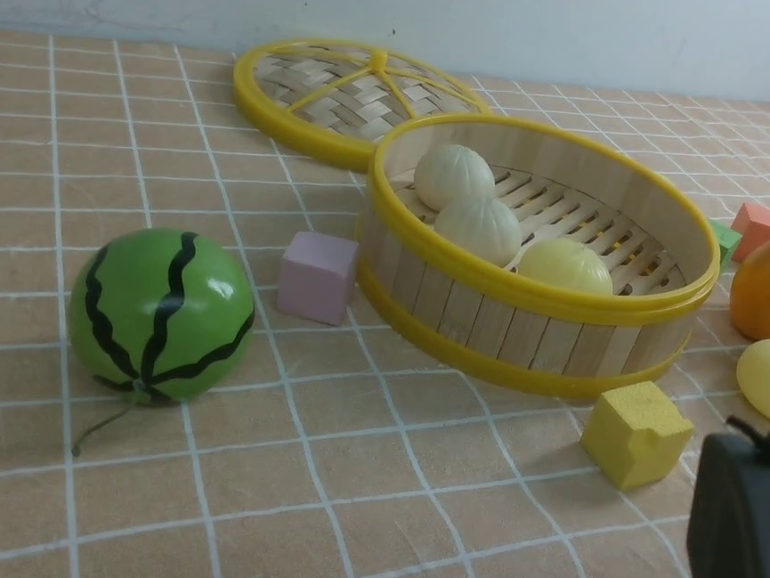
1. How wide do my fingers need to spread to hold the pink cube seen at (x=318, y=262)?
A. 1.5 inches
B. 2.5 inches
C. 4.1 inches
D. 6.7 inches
A
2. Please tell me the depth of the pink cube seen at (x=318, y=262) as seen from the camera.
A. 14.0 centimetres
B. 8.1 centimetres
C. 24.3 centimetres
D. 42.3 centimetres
D
